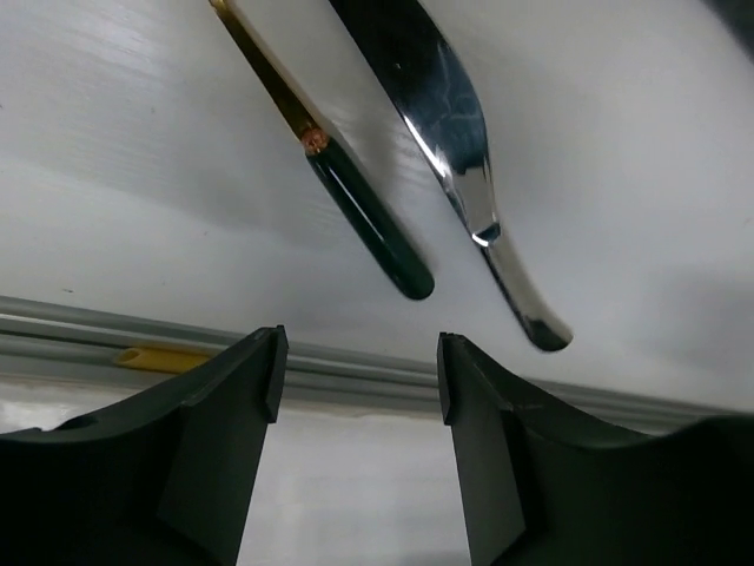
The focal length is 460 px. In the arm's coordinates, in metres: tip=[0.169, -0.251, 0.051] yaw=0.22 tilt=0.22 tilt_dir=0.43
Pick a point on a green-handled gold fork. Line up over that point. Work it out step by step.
Green-handled gold fork: pixel (355, 217)
Where the gripper would land: (338, 254)
Gap right in the image ≈ 0.006 m
Gap up in the image ≈ 0.022 m
Image right, in the arm's axes = (cos(yaw), sin(yaw)) = (cos(0.22), sin(0.22)) = (0.976, 0.218)
Image up, in the arm's axes = (-sin(yaw), cos(yaw)) = (-0.218, 0.976)
Move = gap right × image right + gap up × image up = 0.006 × (0.976, 0.218) + 0.022 × (-0.218, 0.976) = (0.001, 0.023) m
New position = tip + move = (0.169, -0.251) + (0.001, 0.023) = (0.170, -0.228) m
Distance to move = √(0.001² + 0.023²) = 0.023 m
Lined up to begin with (within 0.02 m)? 0.023 ≥ 0.02, so no
